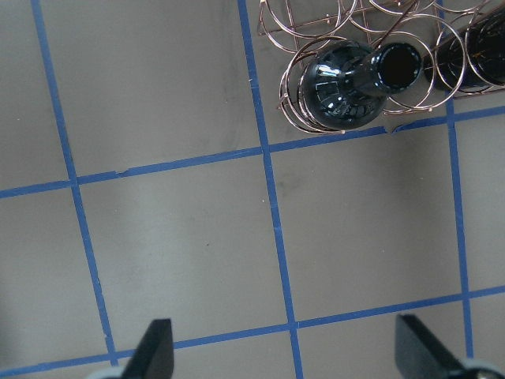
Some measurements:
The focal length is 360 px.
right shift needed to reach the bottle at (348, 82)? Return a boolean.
True
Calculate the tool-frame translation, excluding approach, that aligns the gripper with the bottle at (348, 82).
Right: 5.6cm and up: 12.6cm.
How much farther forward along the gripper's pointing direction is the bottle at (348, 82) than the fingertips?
Around 11.8cm.
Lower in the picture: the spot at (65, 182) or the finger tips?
The finger tips.
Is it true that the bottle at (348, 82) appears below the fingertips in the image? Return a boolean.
False.
